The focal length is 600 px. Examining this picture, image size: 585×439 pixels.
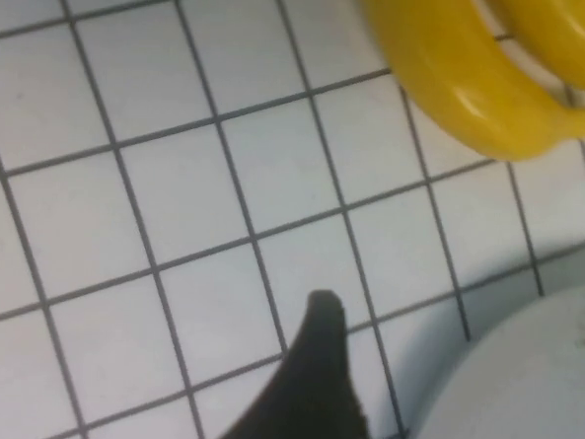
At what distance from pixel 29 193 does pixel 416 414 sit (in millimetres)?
183

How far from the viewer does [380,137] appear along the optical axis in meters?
0.26

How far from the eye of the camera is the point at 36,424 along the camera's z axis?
22.3cm

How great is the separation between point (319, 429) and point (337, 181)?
188 millimetres

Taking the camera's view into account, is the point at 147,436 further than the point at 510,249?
No

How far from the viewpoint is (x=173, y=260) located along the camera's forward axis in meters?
0.23

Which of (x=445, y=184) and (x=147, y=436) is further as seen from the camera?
(x=445, y=184)

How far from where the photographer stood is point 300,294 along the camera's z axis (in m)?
0.25

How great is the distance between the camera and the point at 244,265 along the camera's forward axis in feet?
0.79

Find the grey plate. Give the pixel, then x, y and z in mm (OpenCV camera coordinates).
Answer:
(536,381), at (111, 74, 275)

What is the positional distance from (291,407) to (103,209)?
0.17m

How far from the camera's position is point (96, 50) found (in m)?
0.23

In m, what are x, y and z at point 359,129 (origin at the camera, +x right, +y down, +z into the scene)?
(0.029, -0.038, 0.256)

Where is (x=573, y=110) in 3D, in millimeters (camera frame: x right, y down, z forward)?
(123, -47, 265)

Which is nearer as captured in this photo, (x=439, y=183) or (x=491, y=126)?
(x=491, y=126)

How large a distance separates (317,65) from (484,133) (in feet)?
0.24

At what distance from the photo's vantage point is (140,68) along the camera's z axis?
231 millimetres

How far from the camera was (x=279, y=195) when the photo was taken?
24.6 centimetres
